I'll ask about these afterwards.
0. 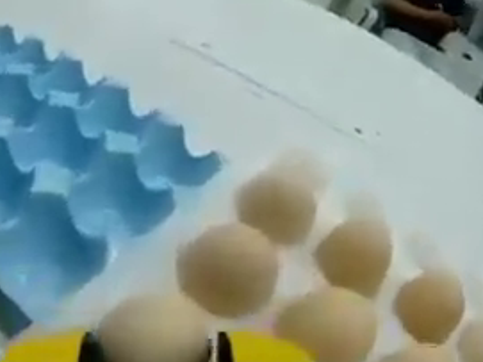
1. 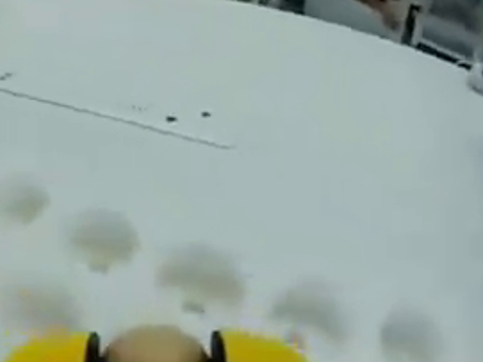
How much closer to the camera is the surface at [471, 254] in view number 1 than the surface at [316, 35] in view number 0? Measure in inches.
15.2 in.
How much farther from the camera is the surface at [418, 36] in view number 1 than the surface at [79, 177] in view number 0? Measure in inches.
77.0 in.
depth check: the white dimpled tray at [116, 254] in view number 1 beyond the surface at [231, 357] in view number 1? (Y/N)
Y.
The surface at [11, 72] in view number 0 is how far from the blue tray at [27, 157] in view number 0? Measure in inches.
About 2.9 in.
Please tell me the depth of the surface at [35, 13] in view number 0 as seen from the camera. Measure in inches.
About 14.3 in.
